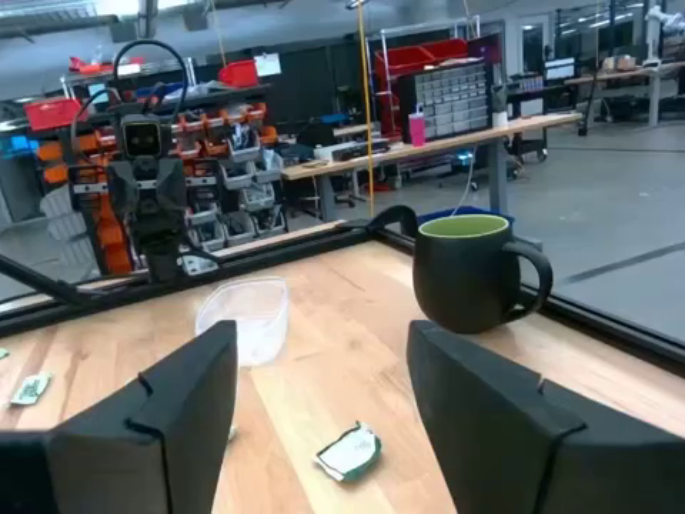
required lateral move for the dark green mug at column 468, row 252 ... right
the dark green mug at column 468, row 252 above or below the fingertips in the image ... above
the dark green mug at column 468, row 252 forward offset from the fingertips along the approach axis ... 304 mm
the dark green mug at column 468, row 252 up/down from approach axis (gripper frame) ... down: 86 mm
